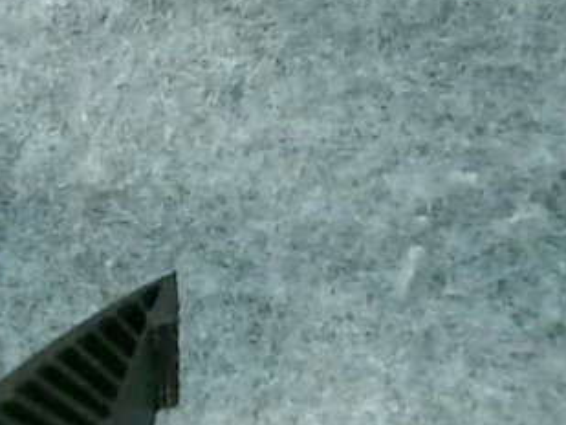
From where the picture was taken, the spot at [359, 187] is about 157 millimetres away.
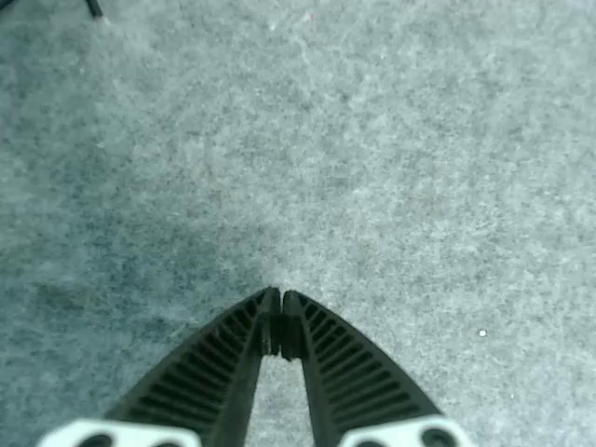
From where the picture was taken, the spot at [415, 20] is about 155 millimetres away.
